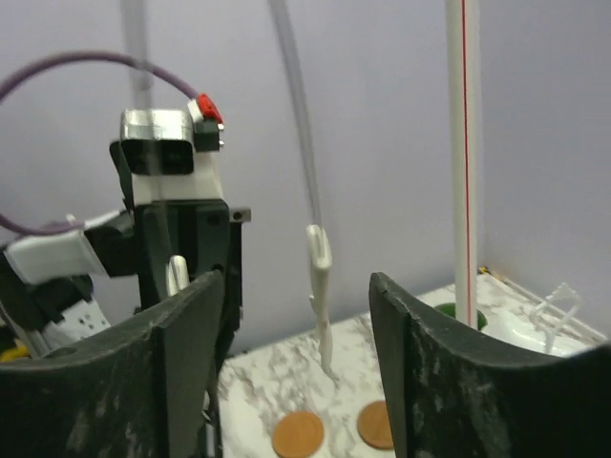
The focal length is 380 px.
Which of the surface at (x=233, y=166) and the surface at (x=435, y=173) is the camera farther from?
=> surface at (x=435, y=173)
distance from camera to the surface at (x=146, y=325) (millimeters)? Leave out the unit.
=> 94
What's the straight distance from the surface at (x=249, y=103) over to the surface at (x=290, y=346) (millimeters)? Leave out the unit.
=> 522
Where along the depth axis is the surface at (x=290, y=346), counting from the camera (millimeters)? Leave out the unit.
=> 838
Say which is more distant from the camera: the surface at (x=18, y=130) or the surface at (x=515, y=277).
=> surface at (x=515, y=277)
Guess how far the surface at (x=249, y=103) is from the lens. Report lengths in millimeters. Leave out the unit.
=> 705
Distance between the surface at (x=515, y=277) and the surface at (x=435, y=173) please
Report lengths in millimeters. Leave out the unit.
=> 326
